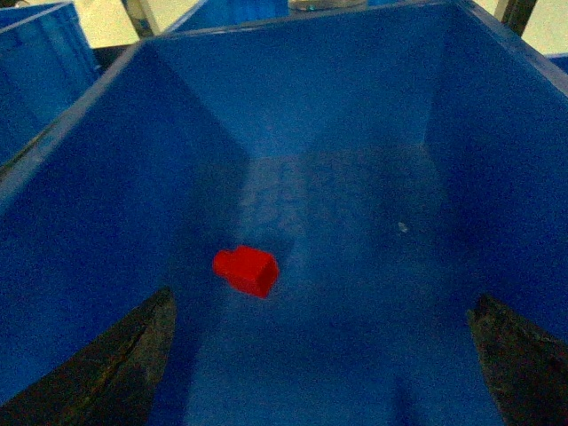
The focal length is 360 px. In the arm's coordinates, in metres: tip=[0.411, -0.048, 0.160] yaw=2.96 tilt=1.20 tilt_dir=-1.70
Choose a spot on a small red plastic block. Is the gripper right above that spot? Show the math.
Small red plastic block: at (247, 271)
Spot straight below the gripper: (337, 420)
Gap right in the picture ≈ -0.072 m
Gap up in the picture ≈ 0.116 m
Picture right, in the arm's axes = (cos(yaw), sin(yaw)) = (cos(2.96), sin(2.96)) = (-0.984, 0.181)
Picture up, in the arm's axes = (-sin(yaw), cos(yaw)) = (-0.181, -0.984)
Move = gap right × picture right + gap up × picture up = -0.072 × (-0.984, 0.181) + 0.116 × (-0.181, -0.984) = (0.050, -0.127) m
Goal = tip + move = (0.411, -0.048) + (0.050, -0.127) = (0.461, -0.175) m
Distance to move = √(0.050² + (-0.127)²) = 0.136 m
Lined up (within 0.02 m)? 0.136 ≥ 0.02, so no
